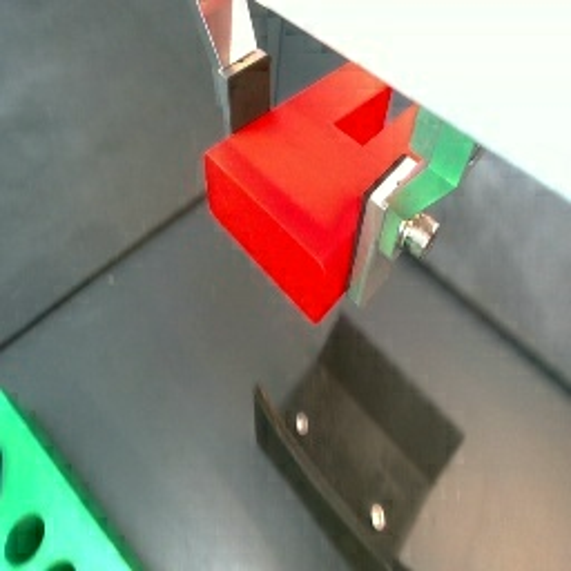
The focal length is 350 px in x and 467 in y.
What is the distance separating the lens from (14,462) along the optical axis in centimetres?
22.7

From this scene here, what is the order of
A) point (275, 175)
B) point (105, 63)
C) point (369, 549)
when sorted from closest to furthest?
point (275, 175) → point (369, 549) → point (105, 63)

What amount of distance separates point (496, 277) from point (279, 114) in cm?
28.2

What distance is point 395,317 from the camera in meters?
0.35

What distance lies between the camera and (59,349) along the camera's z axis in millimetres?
322

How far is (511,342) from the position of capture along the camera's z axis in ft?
1.11

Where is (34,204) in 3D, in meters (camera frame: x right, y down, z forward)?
(-0.228, -0.059, 0.323)

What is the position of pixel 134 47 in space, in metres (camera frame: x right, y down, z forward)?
(-0.151, -0.190, 0.364)

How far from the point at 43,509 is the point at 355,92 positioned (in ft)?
0.85

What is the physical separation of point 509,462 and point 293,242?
27.5 cm

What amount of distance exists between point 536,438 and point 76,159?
463 millimetres

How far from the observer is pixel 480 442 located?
11.56 inches

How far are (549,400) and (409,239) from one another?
0.997ft

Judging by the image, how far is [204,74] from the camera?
0.41 m

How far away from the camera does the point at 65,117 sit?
0.33m

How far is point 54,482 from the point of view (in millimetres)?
223

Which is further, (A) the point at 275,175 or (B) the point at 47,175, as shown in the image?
(B) the point at 47,175

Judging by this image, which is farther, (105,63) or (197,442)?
(105,63)

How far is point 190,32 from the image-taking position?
0.40 m

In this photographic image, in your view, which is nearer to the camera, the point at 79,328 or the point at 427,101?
the point at 427,101

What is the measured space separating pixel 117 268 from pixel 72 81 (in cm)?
14.2

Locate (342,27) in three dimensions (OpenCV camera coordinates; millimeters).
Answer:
(15, -46, 81)

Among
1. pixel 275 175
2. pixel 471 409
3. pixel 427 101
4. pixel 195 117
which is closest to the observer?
pixel 427 101
